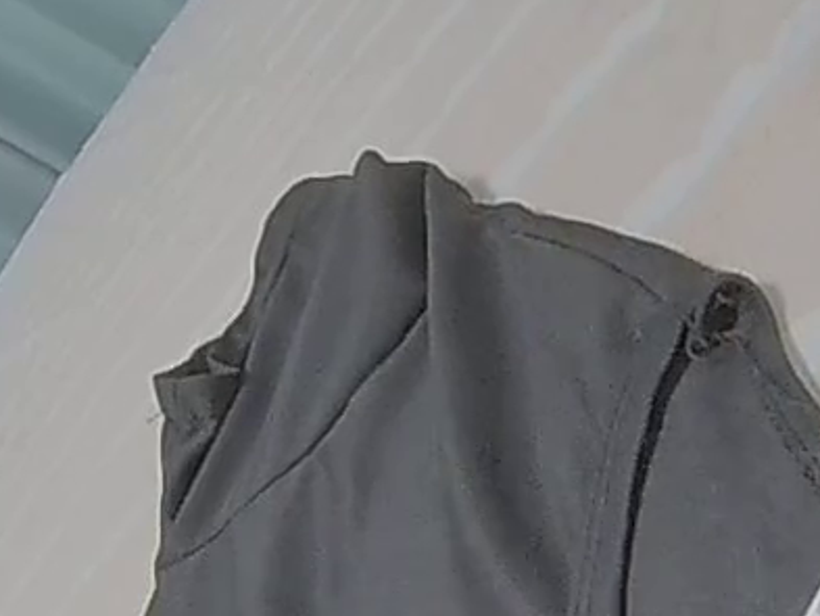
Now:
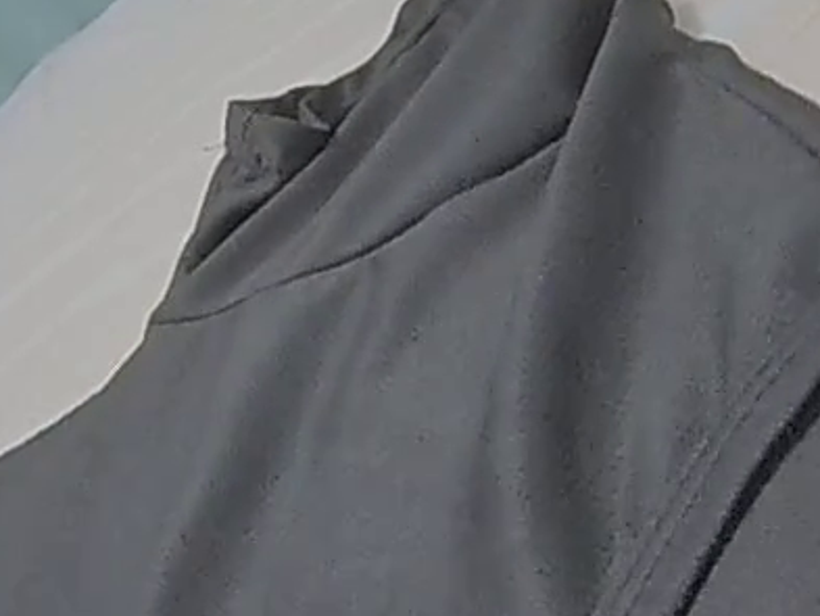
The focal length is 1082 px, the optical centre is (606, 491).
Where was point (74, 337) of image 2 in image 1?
[86, 612]
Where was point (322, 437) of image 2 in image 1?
[337, 588]
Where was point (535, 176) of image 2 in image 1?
[416, 346]
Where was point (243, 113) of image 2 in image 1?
[167, 384]
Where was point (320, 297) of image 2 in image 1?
[290, 495]
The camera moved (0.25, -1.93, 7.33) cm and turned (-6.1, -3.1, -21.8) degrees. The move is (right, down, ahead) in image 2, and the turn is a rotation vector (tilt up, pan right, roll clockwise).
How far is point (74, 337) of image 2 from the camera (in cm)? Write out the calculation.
Match in image 1: (86, 612)
Lens distortion: too large to triangulate
Estimated depth ≈ 38.7 cm
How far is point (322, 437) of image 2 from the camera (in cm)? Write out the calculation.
Match in image 1: (337, 588)
Lens distortion: small
With the camera's turn undone = (337, 588) rotated by (6.1, 3.1, 21.8) degrees = (402, 380)
Parallax in x = 402 - 322 = 80 px
Pixels from centre = 402 - 606 = -204 px
Depth = (focal length * move right - pixels from centre * move ahead) / parallax = (1082 * 0.25 - (-204) * 7.33) / 80 = (270.5 - (-1495.32)) / 80 = 1765.82 / 80 = 22.1 cm
